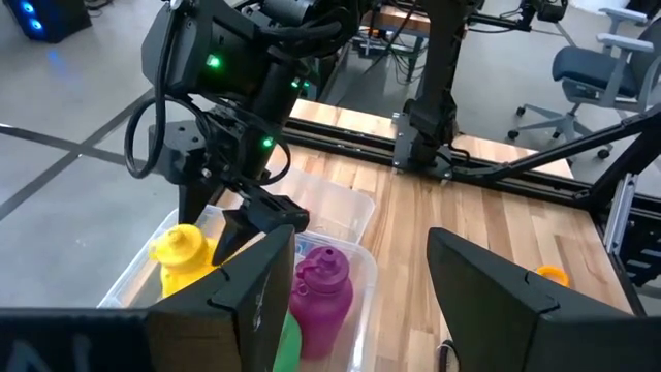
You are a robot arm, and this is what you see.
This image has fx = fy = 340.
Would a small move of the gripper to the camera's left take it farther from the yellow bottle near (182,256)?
no
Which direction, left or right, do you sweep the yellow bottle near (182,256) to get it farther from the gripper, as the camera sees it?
left
